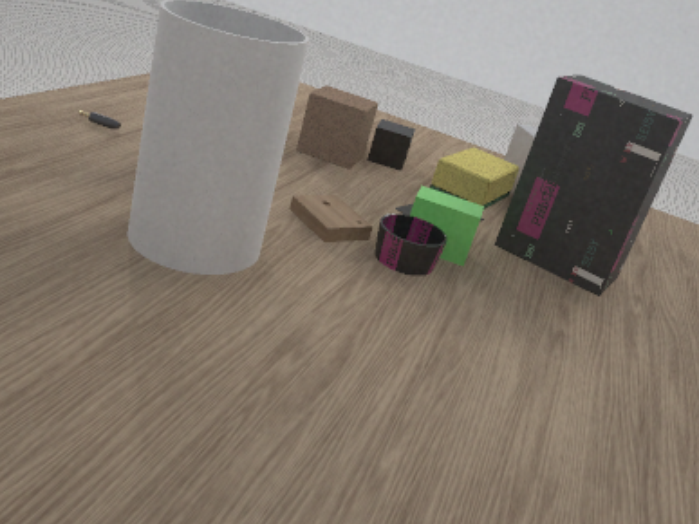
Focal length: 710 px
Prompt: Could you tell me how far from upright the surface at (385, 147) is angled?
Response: 0°

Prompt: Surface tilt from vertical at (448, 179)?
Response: 1°

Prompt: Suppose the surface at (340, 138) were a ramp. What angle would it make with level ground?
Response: 90°

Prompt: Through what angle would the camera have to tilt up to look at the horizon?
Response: 26°

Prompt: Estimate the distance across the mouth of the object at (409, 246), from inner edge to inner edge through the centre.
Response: 2 inches

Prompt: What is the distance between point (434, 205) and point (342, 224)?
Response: 3 inches

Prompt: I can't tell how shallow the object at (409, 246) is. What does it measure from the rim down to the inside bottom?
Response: 1 inch

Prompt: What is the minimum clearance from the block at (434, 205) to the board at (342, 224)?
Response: 1 inch

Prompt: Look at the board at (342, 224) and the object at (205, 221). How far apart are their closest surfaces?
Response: 2 inches

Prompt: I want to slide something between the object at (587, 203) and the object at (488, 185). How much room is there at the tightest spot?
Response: 2 inches

